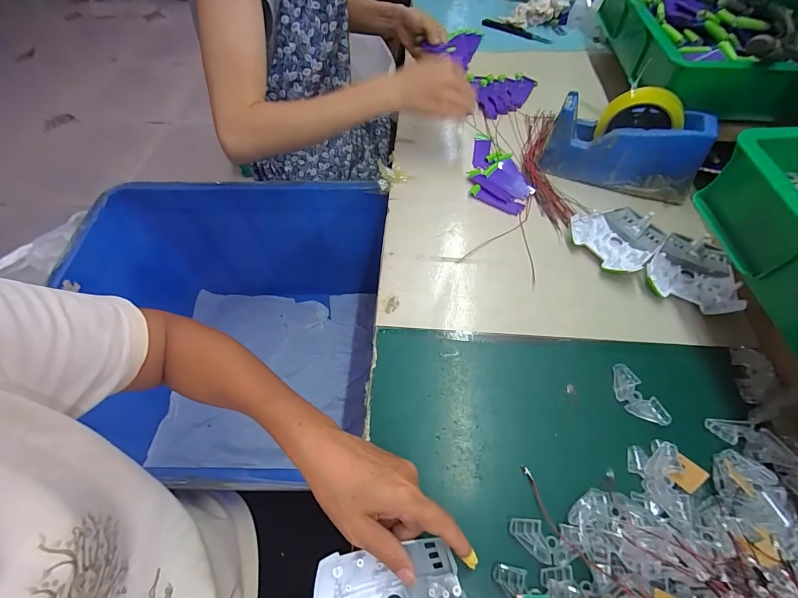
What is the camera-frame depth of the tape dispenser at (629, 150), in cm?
51.0
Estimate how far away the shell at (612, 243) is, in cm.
46.6
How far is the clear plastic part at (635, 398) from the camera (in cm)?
37.6
